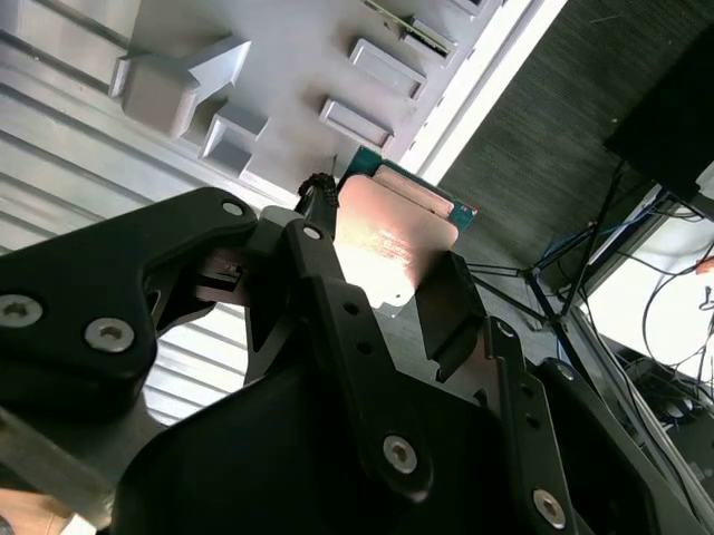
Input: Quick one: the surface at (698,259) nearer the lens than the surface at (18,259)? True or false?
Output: False.
